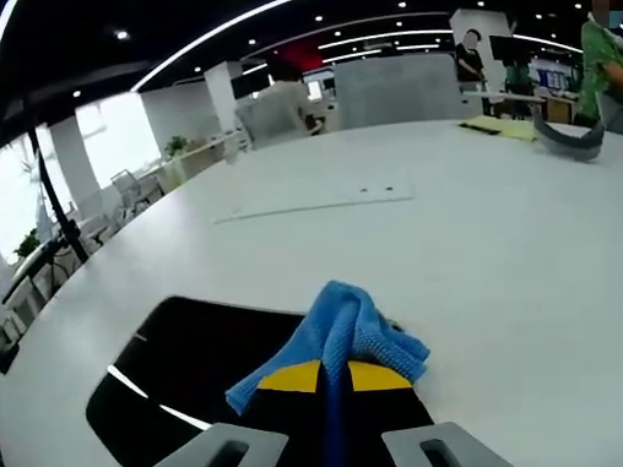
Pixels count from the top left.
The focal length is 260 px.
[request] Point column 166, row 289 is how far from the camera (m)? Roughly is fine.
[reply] Measured from the camera, point column 166, row 289 is 0.26 meters away.
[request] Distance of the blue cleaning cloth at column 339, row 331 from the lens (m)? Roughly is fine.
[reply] Relative to the camera, the blue cleaning cloth at column 339, row 331 sits at a depth of 0.12 meters.
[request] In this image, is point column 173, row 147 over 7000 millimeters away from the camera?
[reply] No
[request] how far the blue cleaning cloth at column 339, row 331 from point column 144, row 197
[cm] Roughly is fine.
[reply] distance from the blue cleaning cloth at column 339, row 331 to point column 144, row 197 is roughly 411 centimeters
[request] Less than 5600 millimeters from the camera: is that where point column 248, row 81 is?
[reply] Yes
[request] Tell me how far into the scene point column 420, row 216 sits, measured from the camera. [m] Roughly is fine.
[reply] From where the picture was taken, point column 420, row 216 is about 0.25 meters away.
